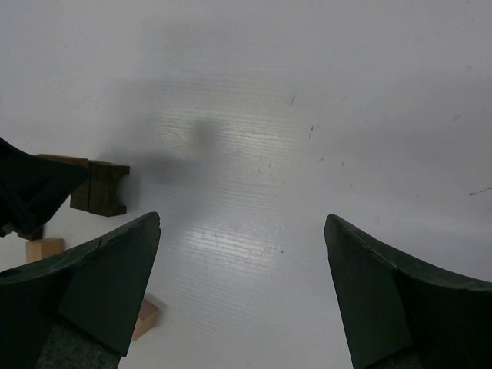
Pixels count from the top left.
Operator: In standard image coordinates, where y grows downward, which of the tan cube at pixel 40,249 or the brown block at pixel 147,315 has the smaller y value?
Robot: The tan cube
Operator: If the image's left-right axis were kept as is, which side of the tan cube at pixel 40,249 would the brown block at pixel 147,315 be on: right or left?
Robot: Right
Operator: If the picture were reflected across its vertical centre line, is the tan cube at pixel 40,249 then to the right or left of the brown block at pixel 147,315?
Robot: Right
